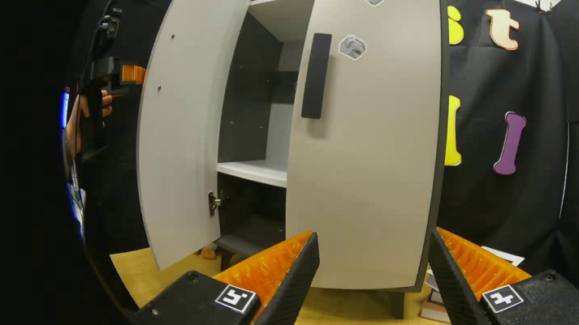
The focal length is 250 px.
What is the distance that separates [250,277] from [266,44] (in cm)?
73.9

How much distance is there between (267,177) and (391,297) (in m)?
0.401

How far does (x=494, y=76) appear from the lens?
0.608m

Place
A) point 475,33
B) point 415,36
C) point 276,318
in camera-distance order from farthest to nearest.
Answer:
point 475,33, point 415,36, point 276,318

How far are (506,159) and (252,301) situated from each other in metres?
1.003

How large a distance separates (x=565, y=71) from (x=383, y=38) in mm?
1021

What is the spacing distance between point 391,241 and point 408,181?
11.8 centimetres

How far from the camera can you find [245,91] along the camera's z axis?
0.654m

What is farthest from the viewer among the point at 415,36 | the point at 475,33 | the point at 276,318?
the point at 475,33

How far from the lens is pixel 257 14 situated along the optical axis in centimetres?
54.0

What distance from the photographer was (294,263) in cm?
11.9

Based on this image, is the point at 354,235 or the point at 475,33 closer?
the point at 354,235

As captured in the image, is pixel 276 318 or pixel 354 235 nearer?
pixel 276 318

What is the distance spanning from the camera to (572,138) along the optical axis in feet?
1.507

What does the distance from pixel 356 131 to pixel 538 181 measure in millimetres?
935

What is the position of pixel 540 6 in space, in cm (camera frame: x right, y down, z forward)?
(108.2, -88.8, 39.0)

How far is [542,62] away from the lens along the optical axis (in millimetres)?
494

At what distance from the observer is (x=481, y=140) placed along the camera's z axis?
2.244 ft

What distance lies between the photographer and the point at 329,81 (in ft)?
1.164

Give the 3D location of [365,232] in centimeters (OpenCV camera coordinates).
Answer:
(11.2, 12.6, 36.0)

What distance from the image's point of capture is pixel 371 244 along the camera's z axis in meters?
0.360

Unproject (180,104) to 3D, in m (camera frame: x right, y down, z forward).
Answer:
(-0.234, -0.124, 0.443)

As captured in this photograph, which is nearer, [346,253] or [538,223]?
[346,253]
